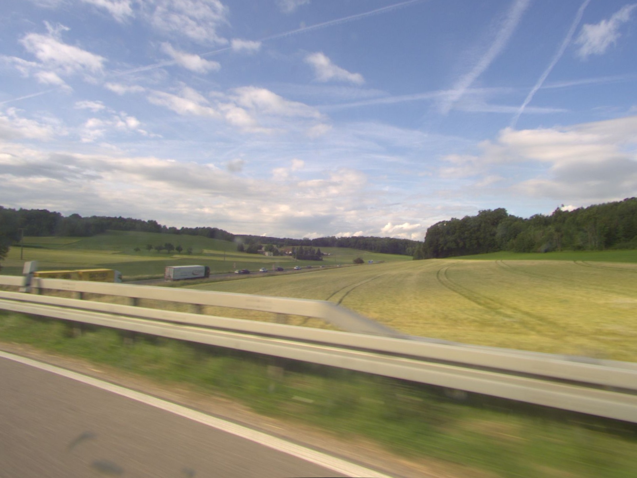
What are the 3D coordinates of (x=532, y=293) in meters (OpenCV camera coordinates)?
(23.14, 5.63, 41.33)

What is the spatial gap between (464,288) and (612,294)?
1653cm

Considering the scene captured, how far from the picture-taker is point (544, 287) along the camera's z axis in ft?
158

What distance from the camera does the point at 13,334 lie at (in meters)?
6.33

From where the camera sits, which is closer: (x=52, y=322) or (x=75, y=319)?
(x=75, y=319)

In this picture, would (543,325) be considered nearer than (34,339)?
No

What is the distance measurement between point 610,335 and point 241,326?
22004 millimetres

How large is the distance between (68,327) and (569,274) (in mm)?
75736

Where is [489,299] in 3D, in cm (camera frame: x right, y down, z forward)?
(1691, 572, 3793)

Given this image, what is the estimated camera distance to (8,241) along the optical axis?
45.7 metres

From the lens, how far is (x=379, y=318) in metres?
29.8

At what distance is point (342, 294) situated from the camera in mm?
49488

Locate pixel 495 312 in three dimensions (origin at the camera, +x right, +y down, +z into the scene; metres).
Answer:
(14.06, 5.61, 30.43)

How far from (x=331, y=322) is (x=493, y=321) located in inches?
443

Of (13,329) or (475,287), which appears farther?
(475,287)

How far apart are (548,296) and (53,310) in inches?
1640

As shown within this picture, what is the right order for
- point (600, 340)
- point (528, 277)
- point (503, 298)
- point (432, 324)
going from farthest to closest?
point (528, 277), point (503, 298), point (432, 324), point (600, 340)

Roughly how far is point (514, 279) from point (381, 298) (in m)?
31.3

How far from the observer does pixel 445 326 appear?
25149 millimetres

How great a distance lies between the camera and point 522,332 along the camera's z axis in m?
21.5

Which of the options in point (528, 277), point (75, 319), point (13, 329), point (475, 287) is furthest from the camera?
point (528, 277)

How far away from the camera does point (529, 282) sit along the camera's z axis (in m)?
55.7

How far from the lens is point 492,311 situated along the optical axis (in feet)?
103
